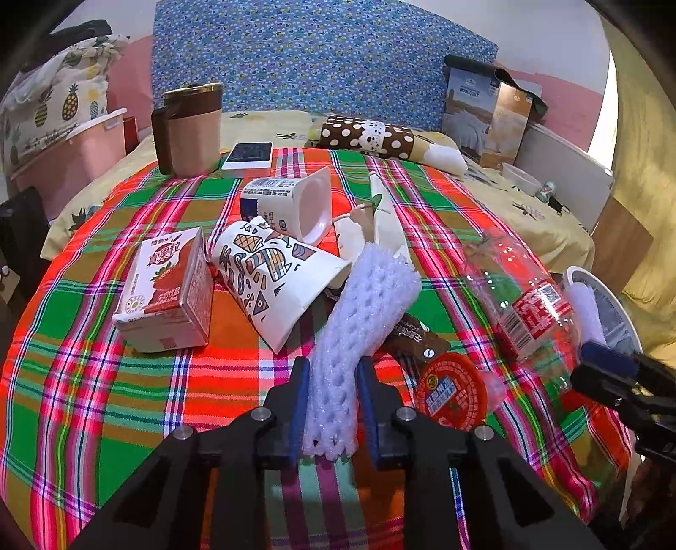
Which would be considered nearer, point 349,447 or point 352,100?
point 349,447

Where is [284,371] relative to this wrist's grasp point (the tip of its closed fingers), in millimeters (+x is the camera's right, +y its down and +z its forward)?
(-28, 7, 10)

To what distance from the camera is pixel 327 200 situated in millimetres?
217

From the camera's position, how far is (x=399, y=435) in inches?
2.82

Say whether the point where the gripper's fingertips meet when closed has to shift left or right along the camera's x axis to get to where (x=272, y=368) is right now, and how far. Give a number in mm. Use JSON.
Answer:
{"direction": "left", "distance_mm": 35}

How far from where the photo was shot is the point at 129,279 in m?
0.124

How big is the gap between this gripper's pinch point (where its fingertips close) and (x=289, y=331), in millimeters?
30

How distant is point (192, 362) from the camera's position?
0.130 metres

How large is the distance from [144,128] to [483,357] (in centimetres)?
164.5

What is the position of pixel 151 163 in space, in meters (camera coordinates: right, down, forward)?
(-0.326, -0.236, 0.331)

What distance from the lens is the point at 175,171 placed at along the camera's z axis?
0.296 metres

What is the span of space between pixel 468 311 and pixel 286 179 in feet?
0.585

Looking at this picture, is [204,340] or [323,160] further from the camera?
[323,160]

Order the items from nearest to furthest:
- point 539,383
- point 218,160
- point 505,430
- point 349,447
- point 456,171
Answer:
1. point 349,447
2. point 505,430
3. point 539,383
4. point 218,160
5. point 456,171

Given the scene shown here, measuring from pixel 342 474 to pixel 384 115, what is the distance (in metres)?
1.569

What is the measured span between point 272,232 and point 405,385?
0.402ft

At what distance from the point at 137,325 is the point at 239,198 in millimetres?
193

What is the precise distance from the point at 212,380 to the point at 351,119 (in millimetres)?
862

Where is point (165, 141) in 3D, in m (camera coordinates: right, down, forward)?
(-0.208, -0.191, 0.226)

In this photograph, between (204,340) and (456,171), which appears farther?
(456,171)

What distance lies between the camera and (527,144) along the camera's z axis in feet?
3.201

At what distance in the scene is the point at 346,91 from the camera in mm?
1056

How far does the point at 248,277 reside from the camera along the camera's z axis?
0.148 m

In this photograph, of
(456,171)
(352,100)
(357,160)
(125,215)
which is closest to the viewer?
(125,215)

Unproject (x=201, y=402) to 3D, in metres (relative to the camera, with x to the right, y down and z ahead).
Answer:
(-0.071, 0.055, 0.116)

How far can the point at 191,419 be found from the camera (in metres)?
0.108

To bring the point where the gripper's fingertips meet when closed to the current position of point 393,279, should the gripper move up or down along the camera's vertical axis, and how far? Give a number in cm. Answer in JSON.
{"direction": "up", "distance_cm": 4.4}
